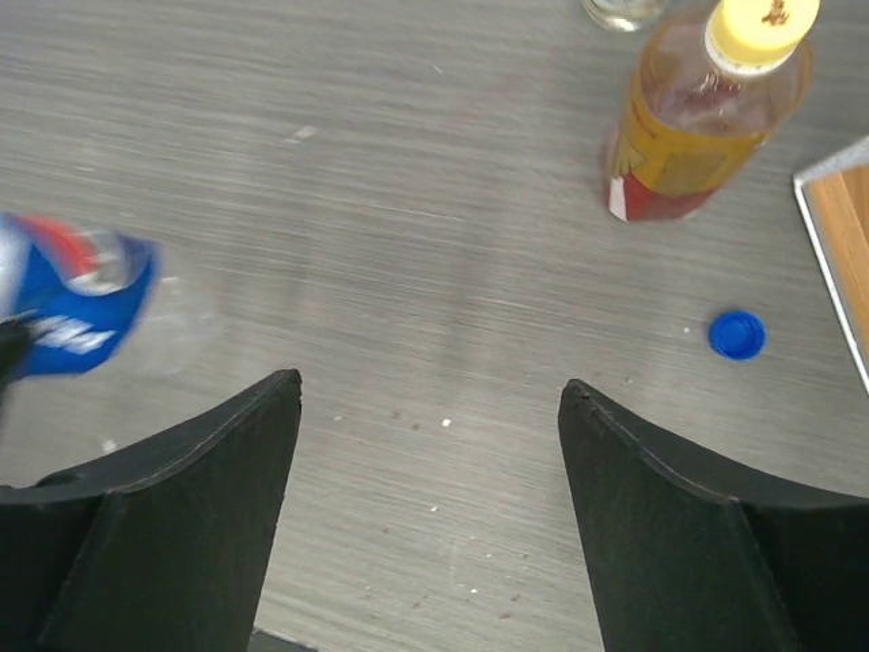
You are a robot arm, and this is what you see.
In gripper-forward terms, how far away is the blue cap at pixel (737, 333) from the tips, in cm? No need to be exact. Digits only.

13

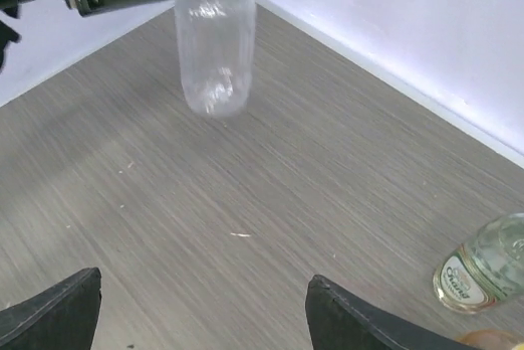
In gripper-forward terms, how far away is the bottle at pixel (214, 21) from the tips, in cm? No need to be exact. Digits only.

24

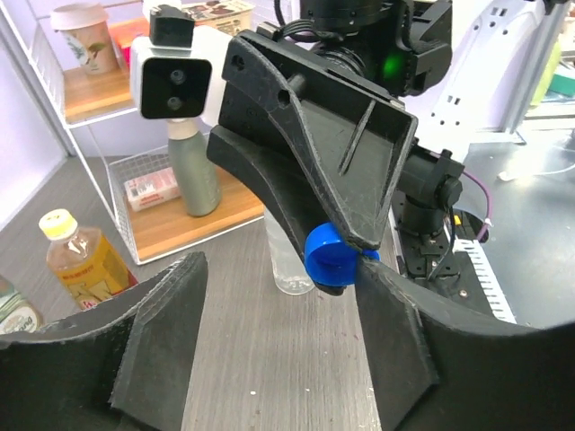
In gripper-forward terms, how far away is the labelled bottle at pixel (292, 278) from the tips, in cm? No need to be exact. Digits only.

16

